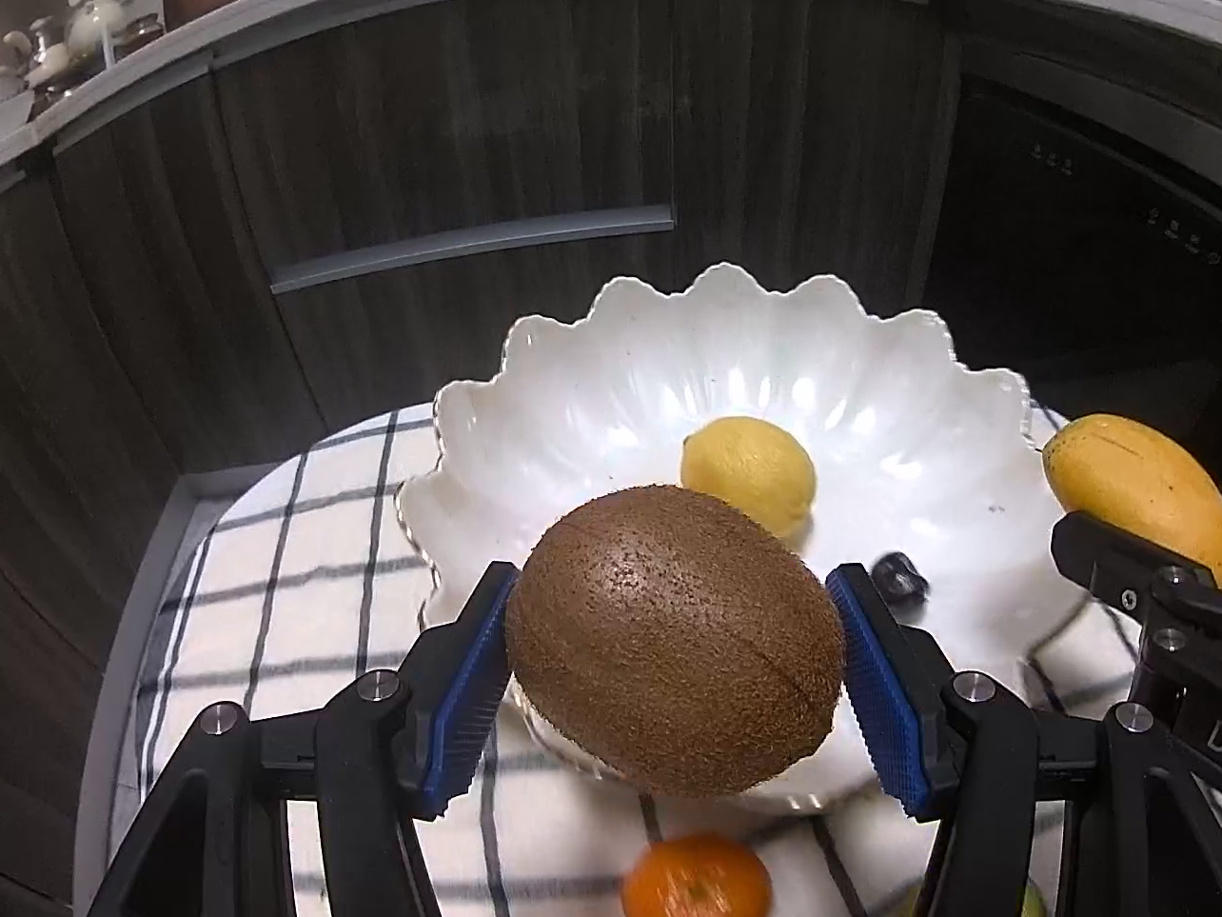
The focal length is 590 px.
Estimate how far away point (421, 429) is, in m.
0.345
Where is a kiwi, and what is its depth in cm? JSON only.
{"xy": [673, 641], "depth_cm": 8.5}
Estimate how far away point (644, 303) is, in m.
0.331
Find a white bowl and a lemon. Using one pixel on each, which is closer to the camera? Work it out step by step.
White bowl: pixel (927, 465), depth ≈ 28.7 cm
Lemon: pixel (753, 465), depth ≈ 23.8 cm
Depths: 23.8 < 28.7
Answer: lemon
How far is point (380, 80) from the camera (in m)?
0.555
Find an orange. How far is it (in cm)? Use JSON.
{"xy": [699, 894], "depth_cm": 13.2}
